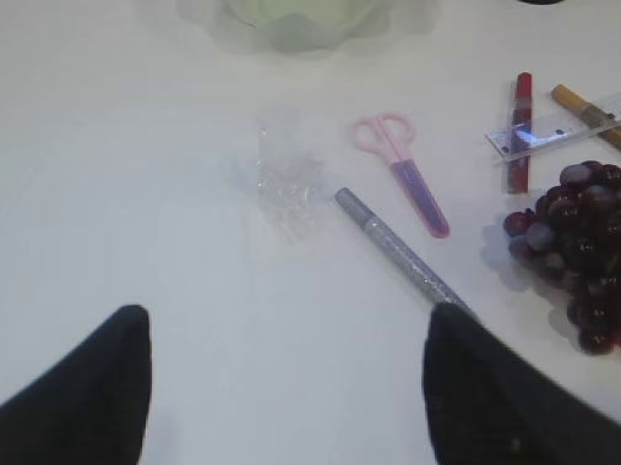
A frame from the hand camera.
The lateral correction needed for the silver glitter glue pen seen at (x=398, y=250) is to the right.
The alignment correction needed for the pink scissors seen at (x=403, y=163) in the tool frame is 4 in right and 3 in down.
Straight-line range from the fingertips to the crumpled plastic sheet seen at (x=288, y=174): 13 in.
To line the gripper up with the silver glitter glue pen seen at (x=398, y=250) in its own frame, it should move 3 in right and 4 in down.
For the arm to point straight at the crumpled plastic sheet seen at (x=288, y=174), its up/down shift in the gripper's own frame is 3 in down.
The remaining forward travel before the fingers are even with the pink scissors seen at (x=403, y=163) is 13 in.
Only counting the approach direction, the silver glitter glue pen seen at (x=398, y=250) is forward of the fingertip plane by 10 in.
